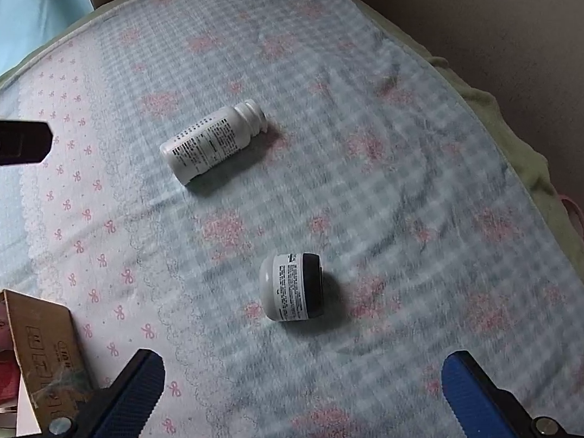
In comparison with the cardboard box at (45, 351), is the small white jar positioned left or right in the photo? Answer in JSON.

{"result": "right"}

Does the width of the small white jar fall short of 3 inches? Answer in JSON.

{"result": true}

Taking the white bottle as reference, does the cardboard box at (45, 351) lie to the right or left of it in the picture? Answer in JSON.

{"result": "left"}

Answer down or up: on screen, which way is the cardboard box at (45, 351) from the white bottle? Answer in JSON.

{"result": "down"}

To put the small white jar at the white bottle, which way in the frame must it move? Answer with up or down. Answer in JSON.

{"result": "up"}

